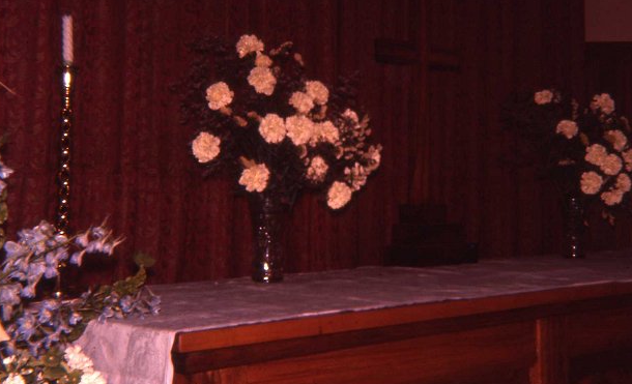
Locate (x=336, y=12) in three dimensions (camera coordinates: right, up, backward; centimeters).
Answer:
(8, 67, -310)

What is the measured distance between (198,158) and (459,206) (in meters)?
1.46

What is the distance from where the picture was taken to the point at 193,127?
2.68 m

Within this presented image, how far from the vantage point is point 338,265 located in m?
3.10

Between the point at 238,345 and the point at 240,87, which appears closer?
the point at 238,345

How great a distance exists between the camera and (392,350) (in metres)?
2.05

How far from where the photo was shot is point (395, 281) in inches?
102

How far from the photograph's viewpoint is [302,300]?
2089 mm

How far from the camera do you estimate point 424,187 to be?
10.3 ft

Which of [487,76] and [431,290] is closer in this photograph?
[431,290]

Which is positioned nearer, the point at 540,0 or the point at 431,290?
the point at 431,290

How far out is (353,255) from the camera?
3.15 meters

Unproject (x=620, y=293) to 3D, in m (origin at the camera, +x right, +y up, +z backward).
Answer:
(0.98, -0.33, -2.66)

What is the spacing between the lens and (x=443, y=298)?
215 cm

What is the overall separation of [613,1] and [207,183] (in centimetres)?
271

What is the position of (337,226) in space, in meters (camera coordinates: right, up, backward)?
(0.08, -0.13, -3.10)

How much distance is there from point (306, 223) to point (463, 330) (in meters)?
0.92

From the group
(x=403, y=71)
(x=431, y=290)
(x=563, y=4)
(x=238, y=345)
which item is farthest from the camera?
(x=563, y=4)

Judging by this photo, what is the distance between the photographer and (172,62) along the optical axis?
2.62 m

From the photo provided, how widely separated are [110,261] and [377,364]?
92cm

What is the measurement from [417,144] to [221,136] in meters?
0.99

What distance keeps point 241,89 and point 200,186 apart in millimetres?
348

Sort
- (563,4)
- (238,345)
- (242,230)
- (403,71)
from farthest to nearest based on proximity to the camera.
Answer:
(563,4) → (403,71) → (242,230) → (238,345)
